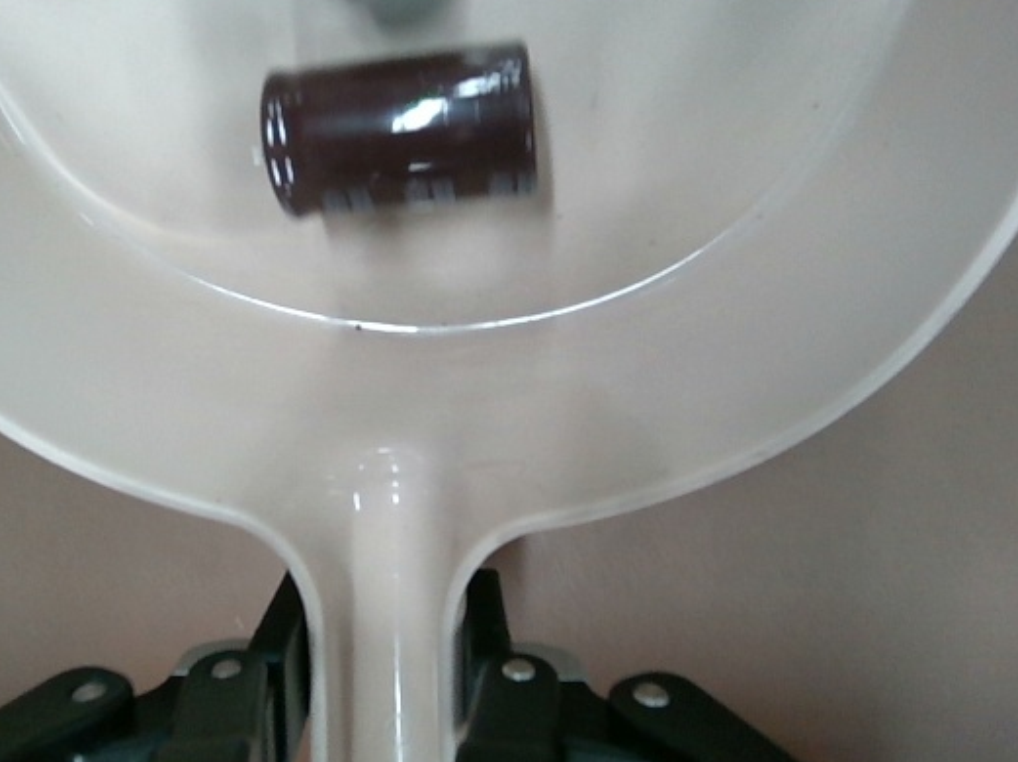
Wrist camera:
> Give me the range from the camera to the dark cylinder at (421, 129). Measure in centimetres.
Roughly 15.6 cm
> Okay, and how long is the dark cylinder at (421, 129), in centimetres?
Roughly 5.5 cm
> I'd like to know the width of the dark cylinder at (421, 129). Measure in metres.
Roughly 0.029 m
